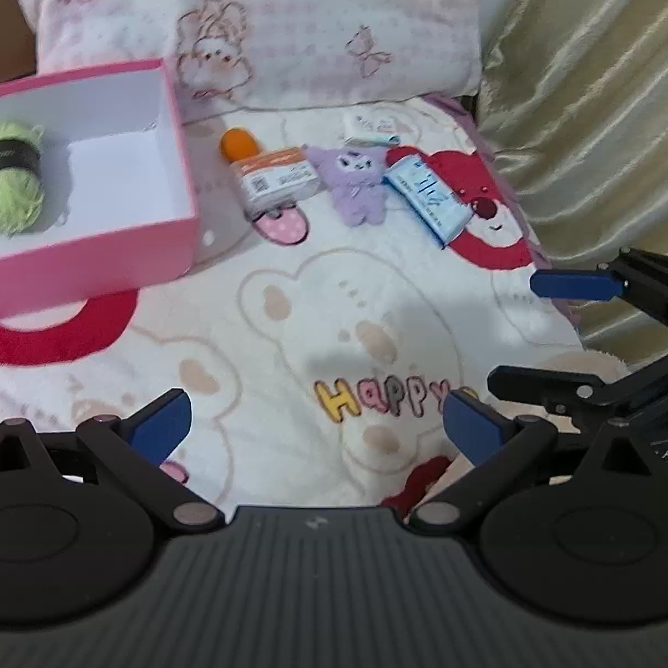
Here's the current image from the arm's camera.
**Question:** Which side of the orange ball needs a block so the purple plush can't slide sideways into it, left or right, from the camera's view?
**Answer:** Right

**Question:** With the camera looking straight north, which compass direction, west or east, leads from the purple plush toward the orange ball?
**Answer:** West

